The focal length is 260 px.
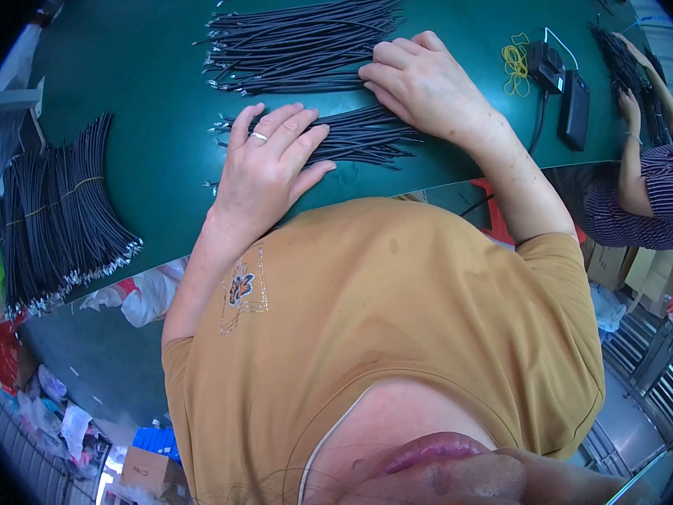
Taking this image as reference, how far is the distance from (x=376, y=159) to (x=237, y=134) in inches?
6.31

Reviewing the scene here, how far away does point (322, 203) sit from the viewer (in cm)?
29.8

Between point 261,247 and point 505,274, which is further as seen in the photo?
point 261,247

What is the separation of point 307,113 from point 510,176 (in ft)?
0.753

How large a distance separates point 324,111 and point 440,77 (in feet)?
0.445

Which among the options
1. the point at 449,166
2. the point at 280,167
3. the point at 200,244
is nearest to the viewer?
the point at 280,167

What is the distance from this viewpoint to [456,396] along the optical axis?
12.4cm

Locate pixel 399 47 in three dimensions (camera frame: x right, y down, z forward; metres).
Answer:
(0.057, -0.200, 0.187)

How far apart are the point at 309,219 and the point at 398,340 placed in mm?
157

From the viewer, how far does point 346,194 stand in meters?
0.302

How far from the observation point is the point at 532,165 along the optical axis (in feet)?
0.724

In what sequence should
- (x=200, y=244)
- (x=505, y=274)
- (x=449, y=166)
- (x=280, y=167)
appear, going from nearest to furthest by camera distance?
(x=505, y=274)
(x=280, y=167)
(x=200, y=244)
(x=449, y=166)

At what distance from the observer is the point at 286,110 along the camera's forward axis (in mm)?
236

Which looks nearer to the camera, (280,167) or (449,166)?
(280,167)

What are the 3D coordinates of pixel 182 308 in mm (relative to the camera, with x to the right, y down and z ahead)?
(-200, 71, 285)

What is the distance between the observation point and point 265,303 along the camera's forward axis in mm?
201

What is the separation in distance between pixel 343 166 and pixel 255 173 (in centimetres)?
11.1

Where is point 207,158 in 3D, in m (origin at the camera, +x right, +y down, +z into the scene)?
(-0.156, -0.112, 0.268)

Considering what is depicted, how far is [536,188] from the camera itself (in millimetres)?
225

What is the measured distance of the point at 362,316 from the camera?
17.7 centimetres

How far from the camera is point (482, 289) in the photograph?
0.177 metres

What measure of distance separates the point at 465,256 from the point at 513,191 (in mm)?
119
